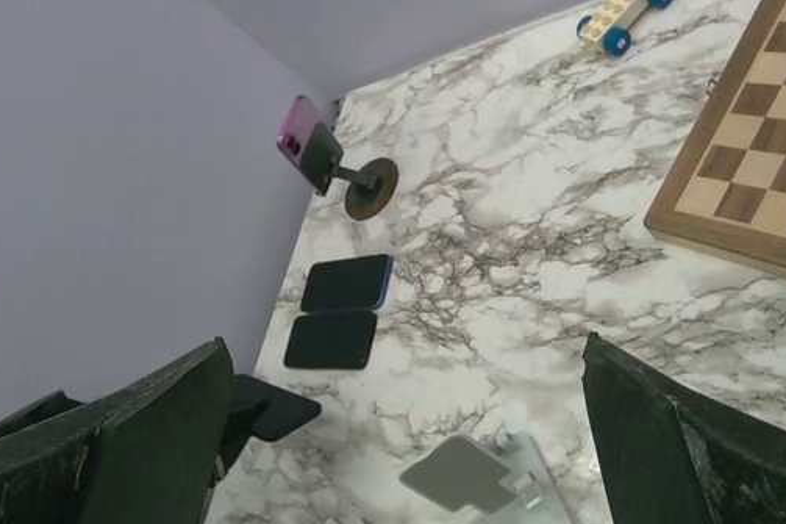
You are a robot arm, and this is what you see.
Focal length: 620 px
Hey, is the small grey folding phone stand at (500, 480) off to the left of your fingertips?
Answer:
No.
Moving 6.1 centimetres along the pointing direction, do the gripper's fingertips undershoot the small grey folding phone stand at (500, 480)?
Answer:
Yes.
